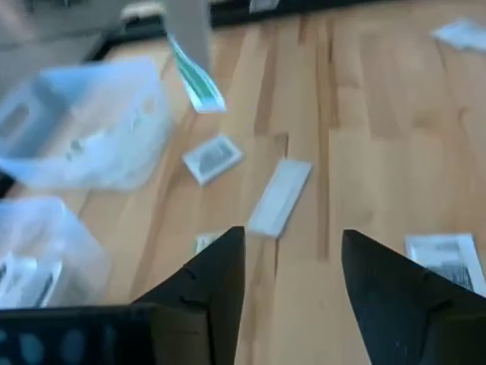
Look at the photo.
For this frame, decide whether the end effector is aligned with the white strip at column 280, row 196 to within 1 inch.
no

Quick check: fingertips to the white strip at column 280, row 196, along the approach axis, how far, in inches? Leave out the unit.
7.8

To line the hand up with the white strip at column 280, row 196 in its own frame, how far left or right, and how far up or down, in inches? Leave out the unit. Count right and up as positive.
[0.1, -2.5]

